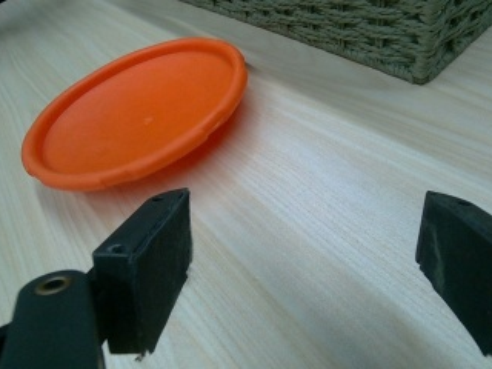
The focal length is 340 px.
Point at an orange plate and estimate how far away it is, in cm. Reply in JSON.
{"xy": [143, 109], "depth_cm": 23.5}
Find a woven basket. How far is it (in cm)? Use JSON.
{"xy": [405, 36], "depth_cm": 18.1}
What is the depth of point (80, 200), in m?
0.20
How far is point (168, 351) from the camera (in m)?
0.14
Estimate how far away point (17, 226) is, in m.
0.20
